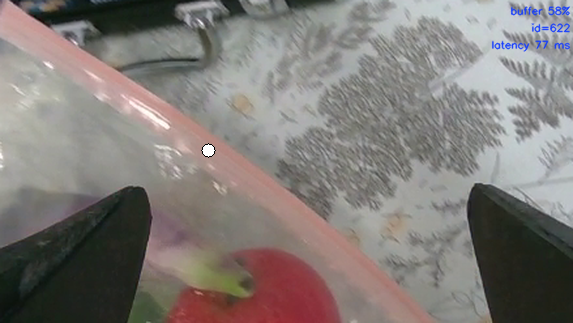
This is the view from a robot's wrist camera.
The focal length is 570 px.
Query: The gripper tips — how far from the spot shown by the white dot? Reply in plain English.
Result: The spot shown by the white dot lies roughly 11.1 cm from the fingertips.
